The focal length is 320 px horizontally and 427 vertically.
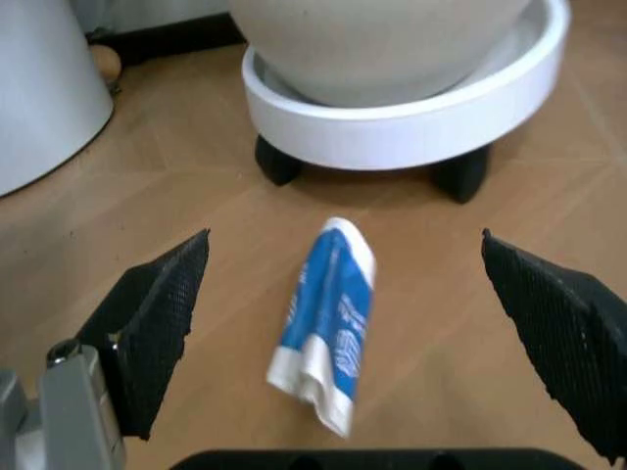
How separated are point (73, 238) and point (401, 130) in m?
0.476

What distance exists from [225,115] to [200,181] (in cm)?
16.5

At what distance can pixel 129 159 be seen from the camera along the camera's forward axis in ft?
1.904

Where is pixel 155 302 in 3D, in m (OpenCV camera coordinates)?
(-0.041, 0.013, 0.083)

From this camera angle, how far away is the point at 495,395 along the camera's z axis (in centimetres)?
23.7

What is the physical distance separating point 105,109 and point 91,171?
166 millimetres

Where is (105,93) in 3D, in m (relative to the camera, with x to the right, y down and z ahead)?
(-0.459, -0.240, 0.700)

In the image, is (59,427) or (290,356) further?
(290,356)

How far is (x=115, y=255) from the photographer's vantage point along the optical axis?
0.424 meters

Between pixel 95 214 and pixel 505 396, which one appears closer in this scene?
pixel 505 396

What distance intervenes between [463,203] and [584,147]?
16.2cm

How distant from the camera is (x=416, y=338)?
0.275m

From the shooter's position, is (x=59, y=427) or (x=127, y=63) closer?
(x=59, y=427)

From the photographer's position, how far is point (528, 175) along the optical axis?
360 mm

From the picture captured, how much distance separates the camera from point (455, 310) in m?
0.283

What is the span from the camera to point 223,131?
57.2 centimetres

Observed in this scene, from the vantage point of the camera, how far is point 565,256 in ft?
0.958

